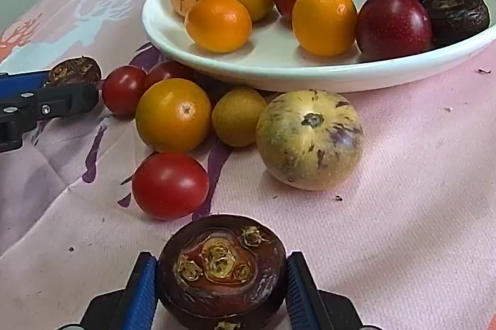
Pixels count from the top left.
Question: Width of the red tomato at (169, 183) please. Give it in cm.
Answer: 3.3

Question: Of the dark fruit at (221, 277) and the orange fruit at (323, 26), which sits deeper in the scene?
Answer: orange fruit

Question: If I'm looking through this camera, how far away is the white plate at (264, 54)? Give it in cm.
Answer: 21.9

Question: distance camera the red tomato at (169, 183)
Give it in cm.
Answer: 15.7

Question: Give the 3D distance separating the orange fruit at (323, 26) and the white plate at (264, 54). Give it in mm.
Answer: 46

